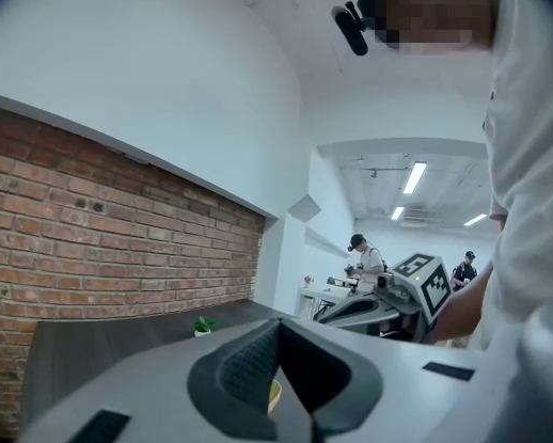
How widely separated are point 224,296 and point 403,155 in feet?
11.21

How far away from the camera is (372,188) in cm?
367.2

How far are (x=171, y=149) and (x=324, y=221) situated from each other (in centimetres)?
202.3

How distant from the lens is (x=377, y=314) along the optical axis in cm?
16.7

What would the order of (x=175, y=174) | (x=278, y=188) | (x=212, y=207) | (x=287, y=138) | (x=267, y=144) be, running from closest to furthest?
1. (x=175, y=174)
2. (x=212, y=207)
3. (x=267, y=144)
4. (x=278, y=188)
5. (x=287, y=138)

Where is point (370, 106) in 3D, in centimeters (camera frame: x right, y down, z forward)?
(85.5, -108.0, 121.3)

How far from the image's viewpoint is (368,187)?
11.939 ft

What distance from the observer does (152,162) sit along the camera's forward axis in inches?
21.94

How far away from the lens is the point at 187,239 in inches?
30.20

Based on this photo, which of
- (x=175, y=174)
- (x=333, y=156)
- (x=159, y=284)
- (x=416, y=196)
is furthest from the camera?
(x=416, y=196)

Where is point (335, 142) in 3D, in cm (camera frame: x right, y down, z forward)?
(51.1, -69.6, 130.6)

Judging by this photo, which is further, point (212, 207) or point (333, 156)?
point (333, 156)

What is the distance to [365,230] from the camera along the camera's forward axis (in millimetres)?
5131

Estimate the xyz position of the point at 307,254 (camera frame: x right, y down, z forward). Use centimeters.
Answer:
(44.9, 46.7, 222.1)

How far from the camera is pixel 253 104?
0.97 m

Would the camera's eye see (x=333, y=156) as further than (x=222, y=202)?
Yes

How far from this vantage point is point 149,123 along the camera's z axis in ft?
1.55

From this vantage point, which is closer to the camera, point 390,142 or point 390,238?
point 390,142

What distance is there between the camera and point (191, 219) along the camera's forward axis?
791 millimetres

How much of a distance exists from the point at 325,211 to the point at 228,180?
1.74m

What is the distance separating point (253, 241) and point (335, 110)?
1460mm

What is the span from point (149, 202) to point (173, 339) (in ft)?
1.91

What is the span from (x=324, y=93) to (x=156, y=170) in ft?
5.88
